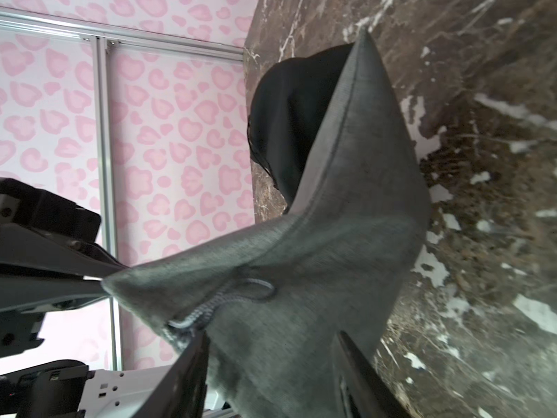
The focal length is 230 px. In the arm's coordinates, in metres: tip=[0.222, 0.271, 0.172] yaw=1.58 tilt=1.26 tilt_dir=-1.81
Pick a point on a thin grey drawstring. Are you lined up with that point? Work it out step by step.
Thin grey drawstring: at (198, 319)
Going straight down, the gripper lands at: (518, 280)
Gap right in the image: about -0.034 m
Gap up in the image: about -0.008 m
Image right, in the arm's axes = (cos(yaw), sin(yaw)) = (cos(1.58), sin(1.58)) = (-0.009, 1.000)
Image up, in the arm's axes = (-sin(yaw), cos(yaw)) = (-1.000, -0.009)
Move = gap right * image right + gap up * image up = -0.034 * (-0.009, 1.000) + (-0.008) * (-1.000, -0.009) = (0.008, -0.034) m
Target = tip + move = (0.222, 0.271) + (0.008, -0.034) = (0.230, 0.237) m
Length of the move = sqrt(0.008^2 + (-0.034)^2) = 0.035 m
Lined up (within 0.02 m)? 0.035 >= 0.02, so no
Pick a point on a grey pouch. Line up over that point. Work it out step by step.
Grey pouch: at (335, 254)
Going straight down, the gripper lands at: (518, 280)
Gap right in the image: about -0.024 m
Gap up in the image: about 0.021 m
Image right, in the arm's axes = (cos(yaw), sin(yaw)) = (cos(1.58), sin(1.58)) = (-0.009, 1.000)
Image up, in the arm's axes = (-sin(yaw), cos(yaw)) = (-1.000, -0.009)
Move = gap right * image right + gap up * image up = -0.024 * (-0.009, 1.000) + 0.021 * (-1.000, -0.009) = (-0.021, -0.024) m
Target = tip + move = (0.222, 0.271) + (-0.021, -0.024) = (0.201, 0.247) m
Length of the move = sqrt((-0.021)^2 + (-0.024)^2) = 0.032 m
Lined up already (within 0.02 m)? 0.032 >= 0.02, so no
